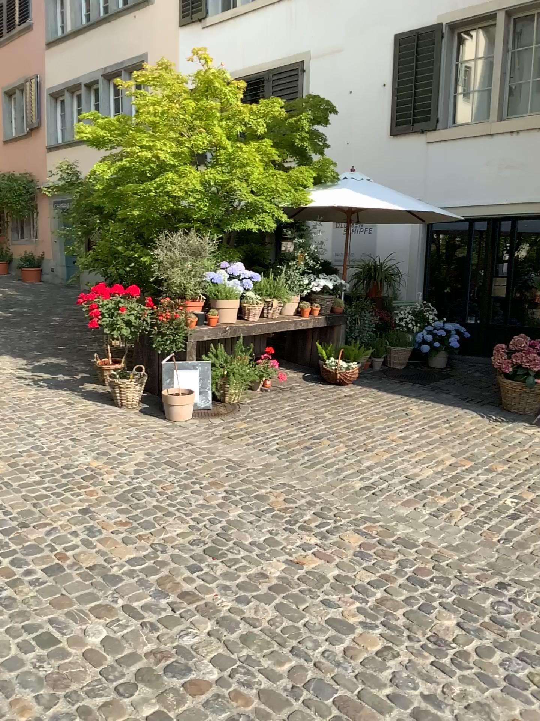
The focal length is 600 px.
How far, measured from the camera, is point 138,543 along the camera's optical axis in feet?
9.76

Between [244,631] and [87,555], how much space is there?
920 millimetres

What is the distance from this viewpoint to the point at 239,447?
4.58 meters

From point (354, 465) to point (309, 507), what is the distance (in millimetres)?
908

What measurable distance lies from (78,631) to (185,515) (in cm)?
108

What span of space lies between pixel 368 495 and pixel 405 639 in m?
1.47

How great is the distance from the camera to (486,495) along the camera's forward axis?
3959 mm

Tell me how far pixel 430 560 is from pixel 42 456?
2624 millimetres

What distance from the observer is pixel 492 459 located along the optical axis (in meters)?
4.75

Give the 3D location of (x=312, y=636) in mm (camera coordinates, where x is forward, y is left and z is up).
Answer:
(2352, -161, -1091)

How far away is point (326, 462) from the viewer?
4.42 meters

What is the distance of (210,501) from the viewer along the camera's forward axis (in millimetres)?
3547

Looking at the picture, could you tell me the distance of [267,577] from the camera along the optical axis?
276 centimetres

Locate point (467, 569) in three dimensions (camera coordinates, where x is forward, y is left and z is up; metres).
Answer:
(2.97, -0.97, -1.04)

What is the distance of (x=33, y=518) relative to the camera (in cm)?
318

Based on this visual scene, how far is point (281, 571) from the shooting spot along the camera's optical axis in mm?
2812

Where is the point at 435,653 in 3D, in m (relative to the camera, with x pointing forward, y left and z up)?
(2.30, -0.63, -1.13)
